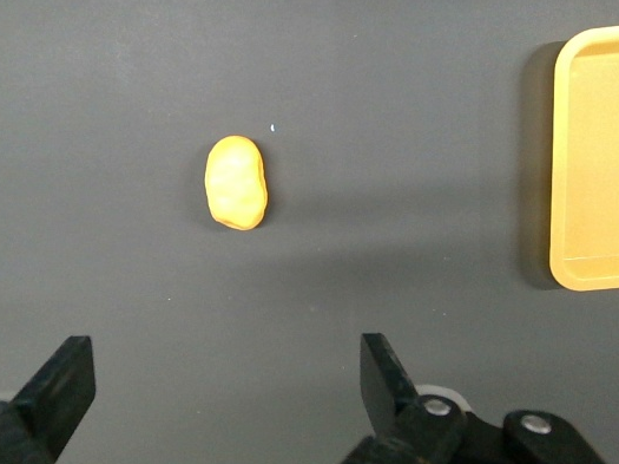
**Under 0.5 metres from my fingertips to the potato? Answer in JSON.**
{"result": true}

